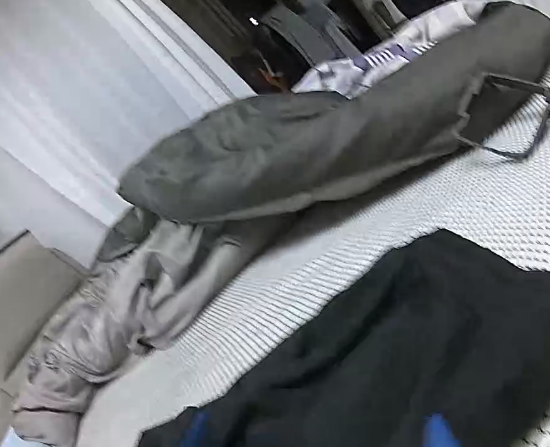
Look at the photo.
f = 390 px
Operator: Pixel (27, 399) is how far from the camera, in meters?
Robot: 0.829 meters.
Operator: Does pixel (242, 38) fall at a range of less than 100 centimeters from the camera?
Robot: No.
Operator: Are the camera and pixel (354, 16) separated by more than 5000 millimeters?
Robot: No.
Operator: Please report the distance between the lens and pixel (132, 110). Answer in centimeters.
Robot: 183.5 centimeters.
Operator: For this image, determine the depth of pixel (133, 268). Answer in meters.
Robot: 0.879 meters.
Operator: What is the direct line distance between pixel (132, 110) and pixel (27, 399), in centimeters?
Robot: 145.7 centimeters.
